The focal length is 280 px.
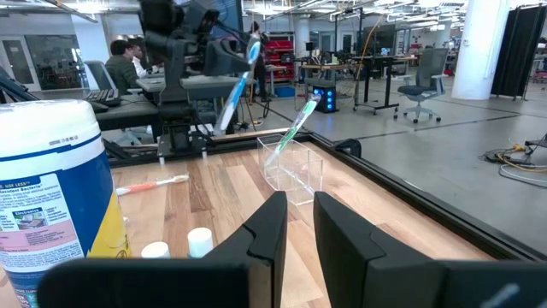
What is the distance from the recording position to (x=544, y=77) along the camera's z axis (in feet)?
17.916

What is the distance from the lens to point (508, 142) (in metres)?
3.323

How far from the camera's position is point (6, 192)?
0.224 m

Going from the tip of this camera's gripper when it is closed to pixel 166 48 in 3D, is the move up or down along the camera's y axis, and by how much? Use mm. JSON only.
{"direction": "up", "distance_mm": 209}

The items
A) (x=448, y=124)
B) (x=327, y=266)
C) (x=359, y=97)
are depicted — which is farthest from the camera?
(x=359, y=97)

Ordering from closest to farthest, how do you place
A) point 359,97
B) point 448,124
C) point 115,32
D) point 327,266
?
point 327,266
point 448,124
point 115,32
point 359,97

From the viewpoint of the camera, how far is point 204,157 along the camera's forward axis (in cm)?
73.4

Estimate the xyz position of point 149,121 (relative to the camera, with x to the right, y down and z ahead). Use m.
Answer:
(-0.502, -0.137, 1.117)

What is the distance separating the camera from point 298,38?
5.202 m

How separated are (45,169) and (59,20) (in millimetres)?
5738

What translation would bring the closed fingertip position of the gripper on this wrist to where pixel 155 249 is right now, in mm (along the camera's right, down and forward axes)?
(-116, 66, 136)

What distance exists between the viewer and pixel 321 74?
16.917ft

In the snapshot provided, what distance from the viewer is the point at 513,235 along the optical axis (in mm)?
1757

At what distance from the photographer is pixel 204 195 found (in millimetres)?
532

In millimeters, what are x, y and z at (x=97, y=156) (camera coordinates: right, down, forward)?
(-177, 2, 276)

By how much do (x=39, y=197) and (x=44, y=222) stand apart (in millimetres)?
24

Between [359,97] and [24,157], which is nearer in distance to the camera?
[24,157]

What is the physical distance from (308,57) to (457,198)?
3.734 meters

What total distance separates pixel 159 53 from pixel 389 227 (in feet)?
1.626

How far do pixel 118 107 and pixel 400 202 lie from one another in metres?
1.160

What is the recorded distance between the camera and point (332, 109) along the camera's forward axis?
5.094 m

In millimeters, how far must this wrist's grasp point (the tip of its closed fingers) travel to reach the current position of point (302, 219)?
347

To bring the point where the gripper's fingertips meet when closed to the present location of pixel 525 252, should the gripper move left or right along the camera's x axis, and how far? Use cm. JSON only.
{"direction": "right", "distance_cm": 29.5}

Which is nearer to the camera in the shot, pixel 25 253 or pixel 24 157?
pixel 24 157

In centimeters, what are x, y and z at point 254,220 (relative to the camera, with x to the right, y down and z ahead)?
(-0.5, 1.9, 7.8)

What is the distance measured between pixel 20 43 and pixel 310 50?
189.13 inches

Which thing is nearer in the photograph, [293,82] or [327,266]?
[327,266]
